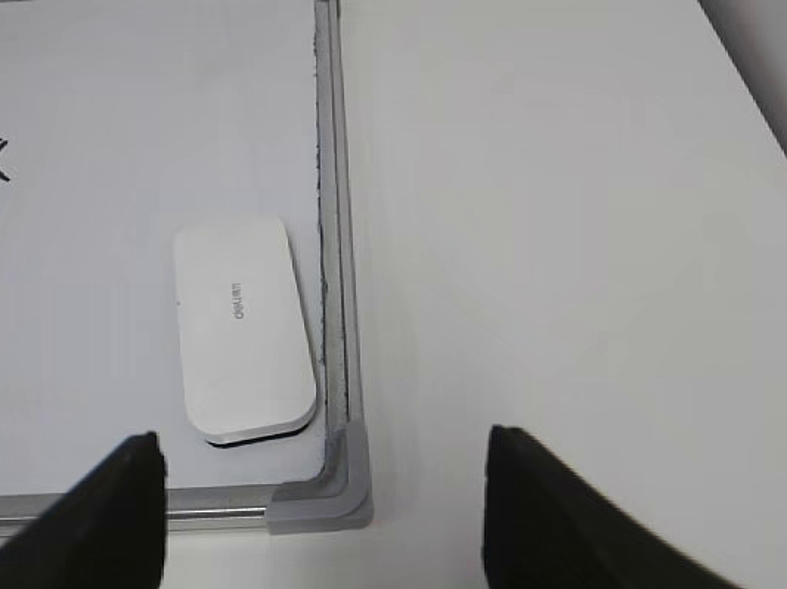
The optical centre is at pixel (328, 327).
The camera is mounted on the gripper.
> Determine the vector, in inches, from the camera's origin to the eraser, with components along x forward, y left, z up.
(14.6, 1.7, 0.0)
